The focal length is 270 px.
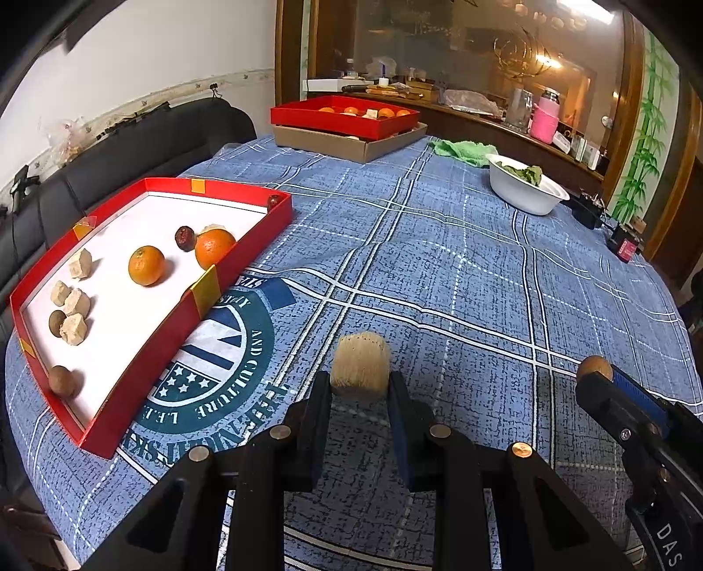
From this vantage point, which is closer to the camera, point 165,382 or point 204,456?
point 204,456

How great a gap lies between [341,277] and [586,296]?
0.858ft

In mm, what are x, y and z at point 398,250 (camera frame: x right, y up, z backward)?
(37, 51, -220)

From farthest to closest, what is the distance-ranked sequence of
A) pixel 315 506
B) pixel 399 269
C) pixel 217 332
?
1. pixel 399 269
2. pixel 217 332
3. pixel 315 506

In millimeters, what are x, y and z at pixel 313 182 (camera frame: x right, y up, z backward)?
(-51, 163, -309)

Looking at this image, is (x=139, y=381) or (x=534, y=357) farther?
(x=534, y=357)

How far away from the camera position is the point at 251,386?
0.137 metres

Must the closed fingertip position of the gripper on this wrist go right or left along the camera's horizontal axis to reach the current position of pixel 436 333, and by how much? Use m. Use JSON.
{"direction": "right", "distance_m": 0.054}

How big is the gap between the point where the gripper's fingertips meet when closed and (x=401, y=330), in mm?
54

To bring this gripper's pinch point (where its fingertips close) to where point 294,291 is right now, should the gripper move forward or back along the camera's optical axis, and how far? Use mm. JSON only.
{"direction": "forward", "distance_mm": 52}

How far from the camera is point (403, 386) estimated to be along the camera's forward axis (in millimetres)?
104

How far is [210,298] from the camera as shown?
167 millimetres

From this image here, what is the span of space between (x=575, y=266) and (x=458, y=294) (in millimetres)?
205

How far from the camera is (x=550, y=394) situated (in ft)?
0.462

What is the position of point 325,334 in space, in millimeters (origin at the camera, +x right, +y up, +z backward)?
(-17, -14, -164)

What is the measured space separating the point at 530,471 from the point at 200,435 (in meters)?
0.145

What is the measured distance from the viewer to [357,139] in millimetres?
381

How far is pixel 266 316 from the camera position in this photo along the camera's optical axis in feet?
0.558

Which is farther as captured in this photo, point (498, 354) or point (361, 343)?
point (498, 354)

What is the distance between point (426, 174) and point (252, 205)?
10.39 inches

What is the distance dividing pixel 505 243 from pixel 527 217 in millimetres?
121

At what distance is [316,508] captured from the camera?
0.320 feet

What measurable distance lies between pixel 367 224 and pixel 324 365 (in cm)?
15.6

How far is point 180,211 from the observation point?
24.8 centimetres

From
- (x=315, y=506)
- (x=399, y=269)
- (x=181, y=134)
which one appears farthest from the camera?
(x=181, y=134)

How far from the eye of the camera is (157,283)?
175 millimetres

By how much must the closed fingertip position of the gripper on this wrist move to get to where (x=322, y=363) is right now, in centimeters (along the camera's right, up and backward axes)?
(-1.7, 0.5, -2.0)
